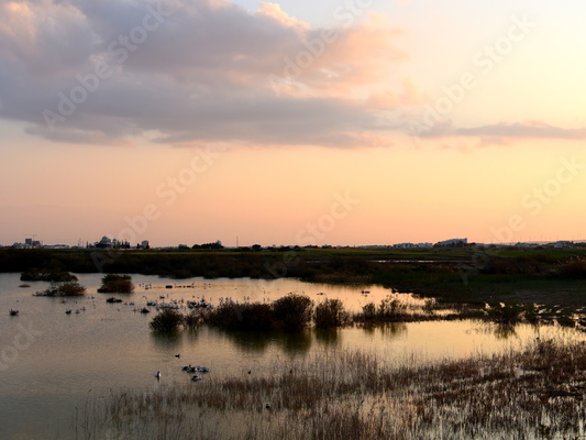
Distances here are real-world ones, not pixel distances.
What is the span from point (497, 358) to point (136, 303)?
26.1 m

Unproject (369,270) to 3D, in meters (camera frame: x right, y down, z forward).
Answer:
(8.64, 5.63, 68.31)

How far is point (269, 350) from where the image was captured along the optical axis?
2216 centimetres

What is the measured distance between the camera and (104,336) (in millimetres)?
25799

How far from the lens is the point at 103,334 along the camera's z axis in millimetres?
26105

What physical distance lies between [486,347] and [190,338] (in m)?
11.5

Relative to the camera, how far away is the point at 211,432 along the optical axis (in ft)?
39.3

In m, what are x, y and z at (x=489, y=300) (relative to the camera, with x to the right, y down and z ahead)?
(11.97, 4.94, 36.14)

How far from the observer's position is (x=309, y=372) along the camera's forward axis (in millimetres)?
17548

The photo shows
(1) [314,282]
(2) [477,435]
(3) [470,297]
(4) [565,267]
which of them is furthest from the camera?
(1) [314,282]

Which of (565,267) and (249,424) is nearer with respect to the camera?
(249,424)

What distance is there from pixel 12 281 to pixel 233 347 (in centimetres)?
4327

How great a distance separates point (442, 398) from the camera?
44.4 ft

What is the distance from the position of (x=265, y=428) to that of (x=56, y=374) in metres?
8.69

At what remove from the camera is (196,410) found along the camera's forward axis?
1375cm

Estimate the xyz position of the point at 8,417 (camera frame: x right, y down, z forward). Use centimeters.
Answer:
(-591, 420, 1401)

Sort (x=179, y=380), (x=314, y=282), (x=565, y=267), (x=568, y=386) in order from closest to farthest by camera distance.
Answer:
(x=568, y=386) < (x=179, y=380) < (x=565, y=267) < (x=314, y=282)

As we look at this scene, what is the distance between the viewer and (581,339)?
816 inches

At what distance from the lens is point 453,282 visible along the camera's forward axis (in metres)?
50.2

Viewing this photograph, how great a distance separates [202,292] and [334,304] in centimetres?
2066

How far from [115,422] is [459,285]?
38.2 m

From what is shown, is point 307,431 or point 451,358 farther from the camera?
point 451,358
